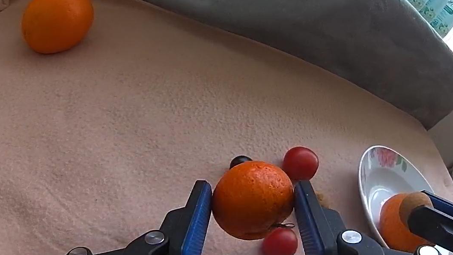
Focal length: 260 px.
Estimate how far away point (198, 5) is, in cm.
30.6
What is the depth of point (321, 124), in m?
0.333
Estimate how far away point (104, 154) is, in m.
0.165
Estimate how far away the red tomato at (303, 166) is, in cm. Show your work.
Real span ≈ 3.3 cm
Opposite edges: (288, 150), (313, 176)
Apparent span = √((313 - 288)² + (176 - 150)²) = 36 px
Distance from the camera = focal length × real span / apparent span = 260 × 3.3 / 36 = 23.8 cm
